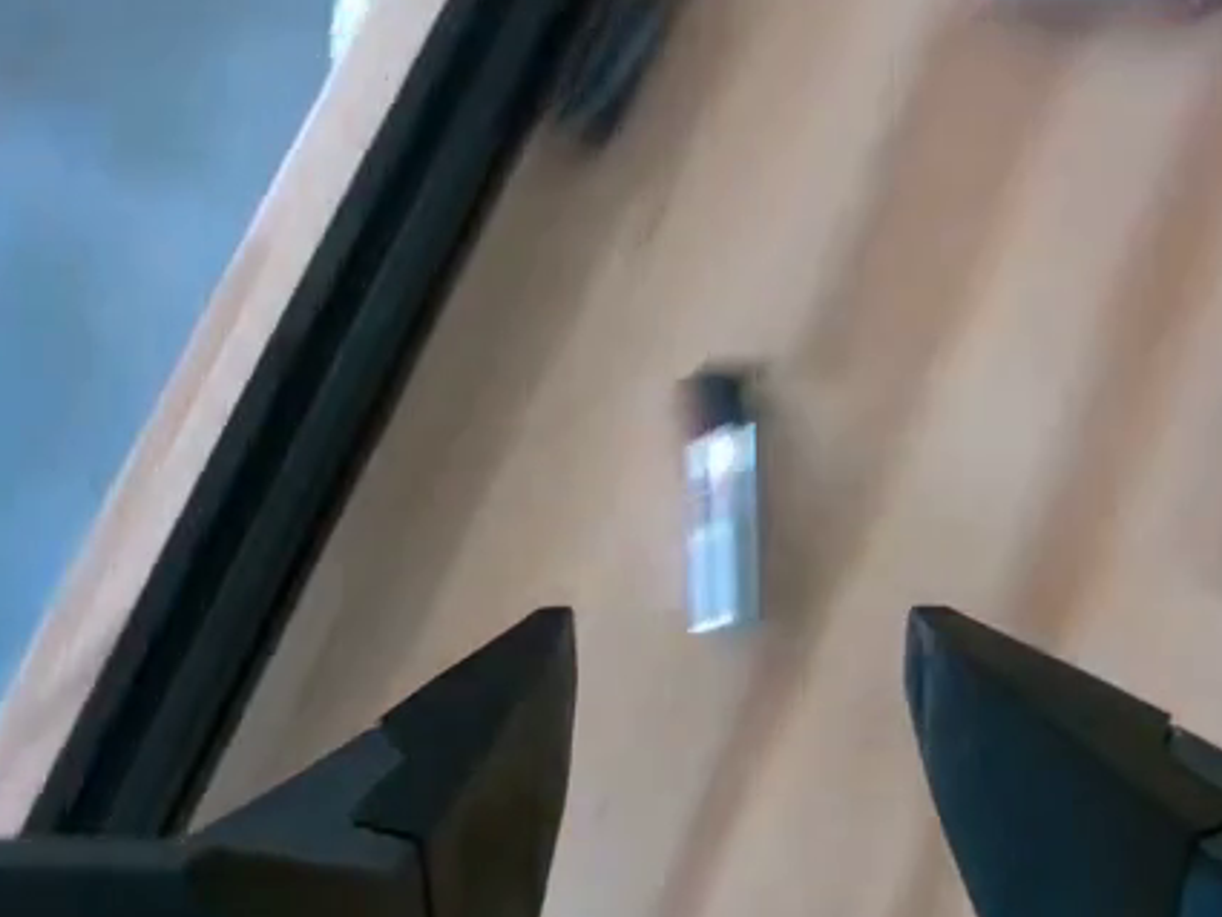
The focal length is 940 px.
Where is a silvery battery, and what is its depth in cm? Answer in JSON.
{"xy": [723, 530], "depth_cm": 18.0}
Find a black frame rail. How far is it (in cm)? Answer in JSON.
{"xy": [363, 398], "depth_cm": 17.1}
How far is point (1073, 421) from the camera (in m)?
0.182
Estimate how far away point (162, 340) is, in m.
0.186
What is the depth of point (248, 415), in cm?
16.6
